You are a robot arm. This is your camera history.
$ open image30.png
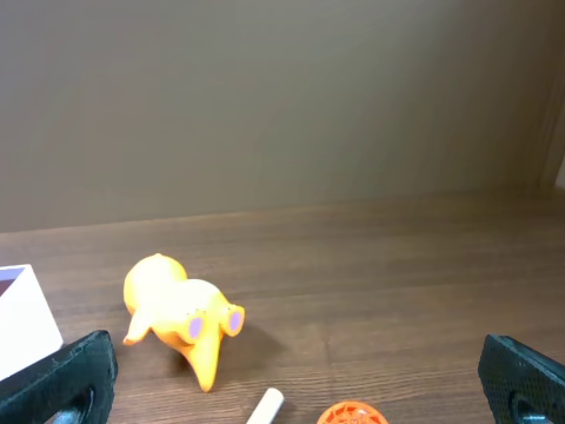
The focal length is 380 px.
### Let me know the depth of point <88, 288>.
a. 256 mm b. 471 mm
b

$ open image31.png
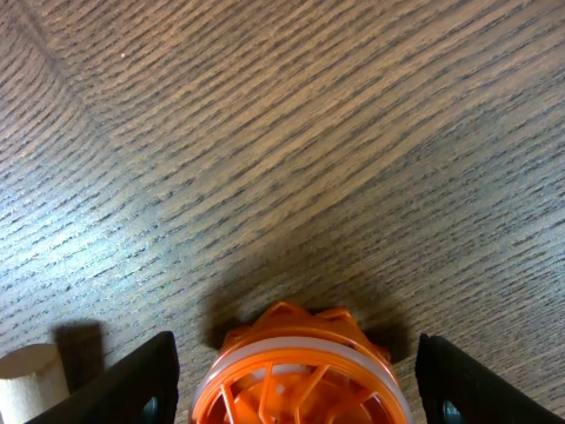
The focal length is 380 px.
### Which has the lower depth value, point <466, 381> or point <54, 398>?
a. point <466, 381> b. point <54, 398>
a

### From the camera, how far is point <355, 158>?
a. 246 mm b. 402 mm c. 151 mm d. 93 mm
d

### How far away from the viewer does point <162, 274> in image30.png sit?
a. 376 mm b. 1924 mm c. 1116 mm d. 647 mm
a

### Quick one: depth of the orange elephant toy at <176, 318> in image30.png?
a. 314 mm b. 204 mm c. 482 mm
a

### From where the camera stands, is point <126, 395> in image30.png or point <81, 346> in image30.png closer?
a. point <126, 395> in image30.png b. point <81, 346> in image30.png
b

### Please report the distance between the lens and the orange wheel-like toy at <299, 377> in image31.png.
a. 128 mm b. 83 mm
b

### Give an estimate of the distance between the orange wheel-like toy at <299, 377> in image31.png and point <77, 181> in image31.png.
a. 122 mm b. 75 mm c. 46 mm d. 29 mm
b

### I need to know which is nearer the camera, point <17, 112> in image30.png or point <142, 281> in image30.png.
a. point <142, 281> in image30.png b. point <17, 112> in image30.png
a

